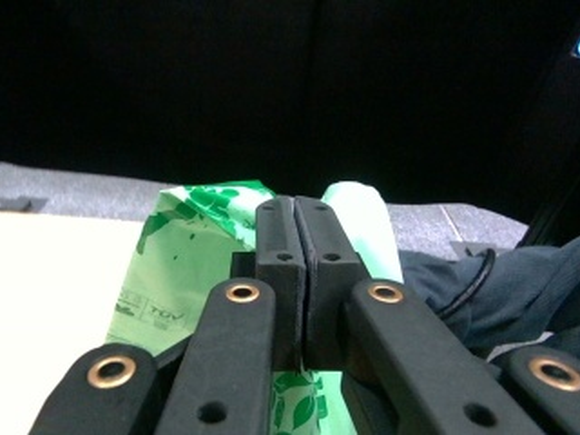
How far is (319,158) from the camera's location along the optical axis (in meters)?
1.384

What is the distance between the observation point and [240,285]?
76 millimetres

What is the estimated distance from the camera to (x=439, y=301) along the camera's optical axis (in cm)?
45.2

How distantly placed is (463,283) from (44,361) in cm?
46.2

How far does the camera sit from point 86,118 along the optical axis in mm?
1283

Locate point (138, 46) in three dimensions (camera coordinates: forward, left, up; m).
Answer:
(1.154, 0.460, 0.521)

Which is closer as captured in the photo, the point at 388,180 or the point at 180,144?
the point at 180,144

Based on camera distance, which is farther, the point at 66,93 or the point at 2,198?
the point at 2,198

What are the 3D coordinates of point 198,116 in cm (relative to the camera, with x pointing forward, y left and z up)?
(128.2, 30.4, 33.3)

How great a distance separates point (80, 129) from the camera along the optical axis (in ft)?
4.287

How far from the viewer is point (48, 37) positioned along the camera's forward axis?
1125 millimetres

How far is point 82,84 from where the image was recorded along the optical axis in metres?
1.214

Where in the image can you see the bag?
[187,245]

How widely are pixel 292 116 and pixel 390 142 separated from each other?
34.3 cm

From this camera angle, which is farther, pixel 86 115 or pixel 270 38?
pixel 86 115

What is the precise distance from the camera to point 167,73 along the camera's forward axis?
120.2 centimetres

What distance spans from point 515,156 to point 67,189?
5.565ft
